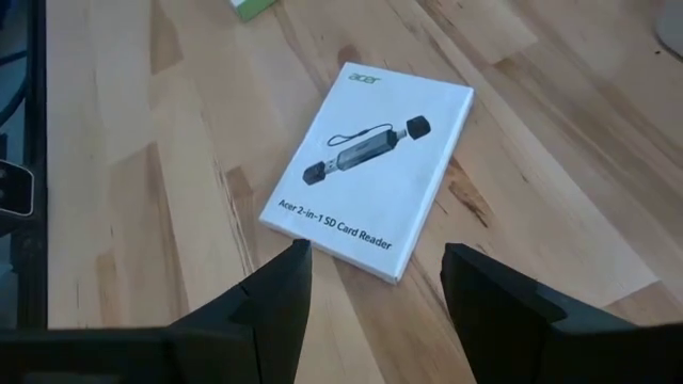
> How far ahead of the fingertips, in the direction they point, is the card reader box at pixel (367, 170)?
8.7 cm
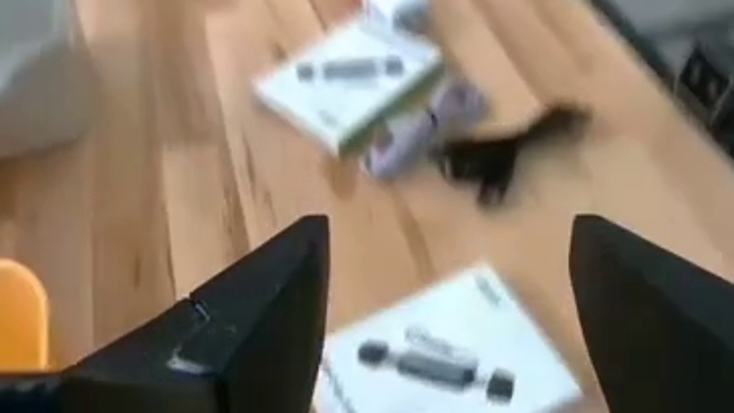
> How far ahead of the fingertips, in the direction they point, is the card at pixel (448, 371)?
16.2 cm
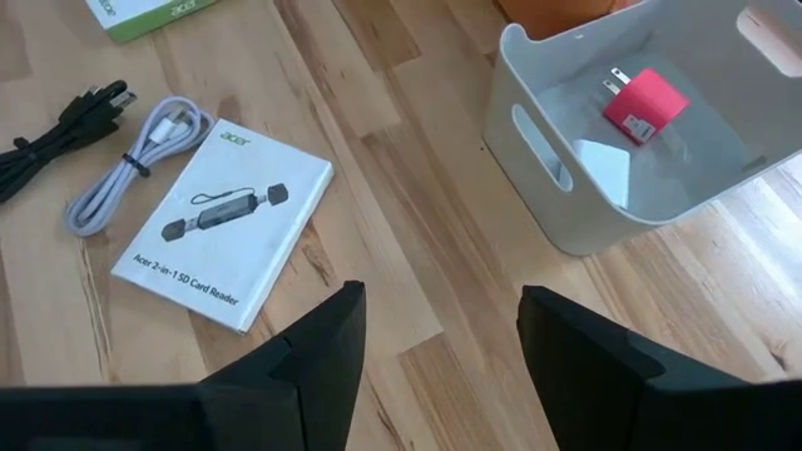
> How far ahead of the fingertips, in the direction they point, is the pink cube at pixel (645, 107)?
19.7 cm
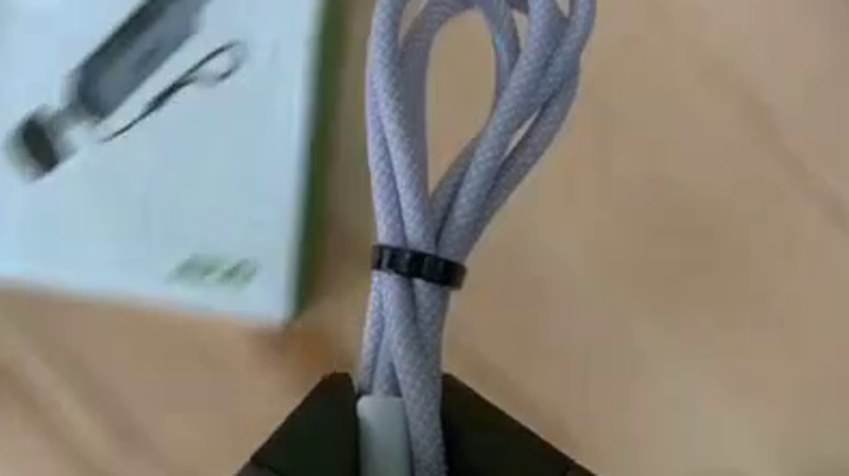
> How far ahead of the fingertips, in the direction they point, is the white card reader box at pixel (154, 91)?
6.1 cm
